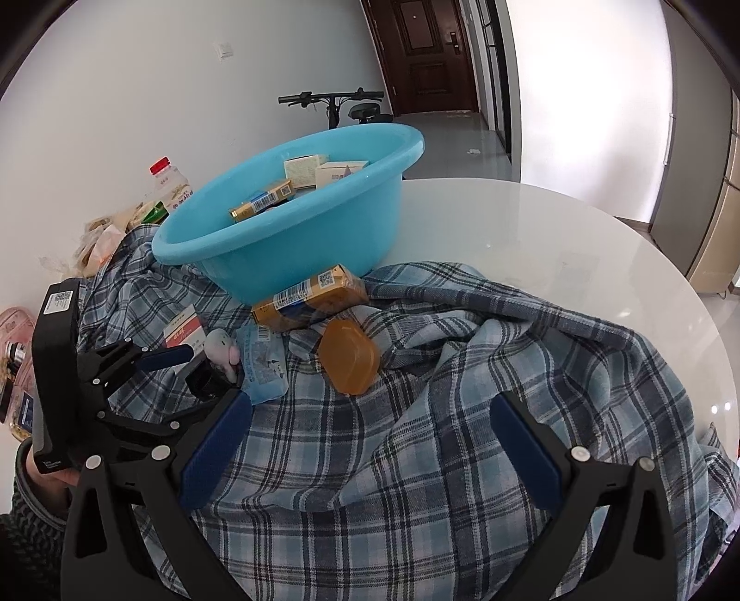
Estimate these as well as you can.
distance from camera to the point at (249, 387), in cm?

22.0cm

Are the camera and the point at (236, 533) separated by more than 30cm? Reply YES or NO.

NO

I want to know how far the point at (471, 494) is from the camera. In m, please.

0.141m

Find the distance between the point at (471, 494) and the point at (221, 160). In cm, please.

131.9cm

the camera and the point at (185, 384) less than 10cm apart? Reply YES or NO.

NO

